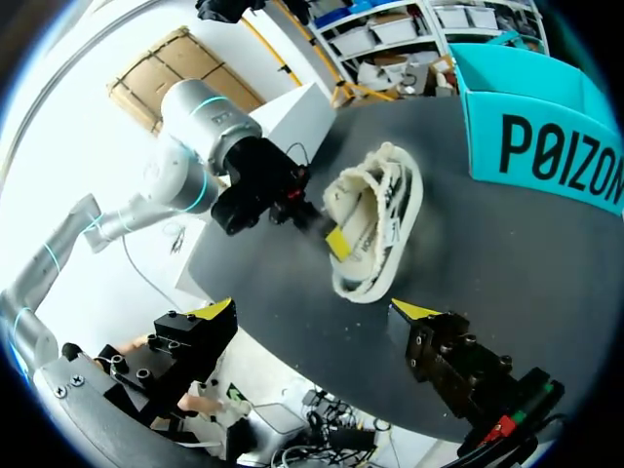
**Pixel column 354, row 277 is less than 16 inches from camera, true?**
yes

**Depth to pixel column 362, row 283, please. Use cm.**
about 23.8 centimetres

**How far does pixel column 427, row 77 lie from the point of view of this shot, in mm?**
about 1119 millimetres

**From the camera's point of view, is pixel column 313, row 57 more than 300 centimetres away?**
no

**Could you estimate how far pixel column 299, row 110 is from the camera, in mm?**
about 467 millimetres

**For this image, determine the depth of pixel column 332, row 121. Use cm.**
about 57.3 centimetres

